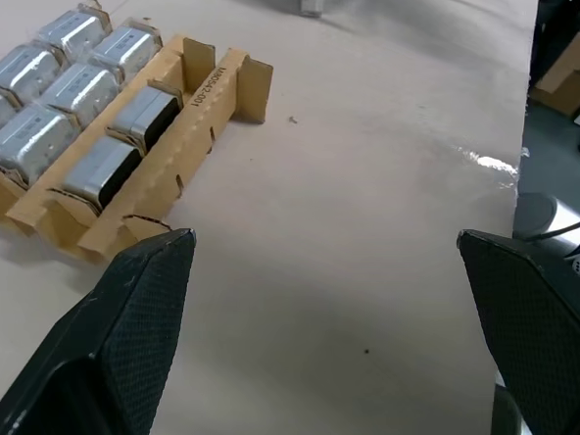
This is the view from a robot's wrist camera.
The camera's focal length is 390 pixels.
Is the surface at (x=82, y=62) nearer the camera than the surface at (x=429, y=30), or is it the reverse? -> surface at (x=82, y=62)
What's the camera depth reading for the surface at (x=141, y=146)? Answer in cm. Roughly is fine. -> 23
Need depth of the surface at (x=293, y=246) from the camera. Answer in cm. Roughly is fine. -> 23
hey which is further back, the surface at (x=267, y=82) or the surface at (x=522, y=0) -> surface at (x=522, y=0)
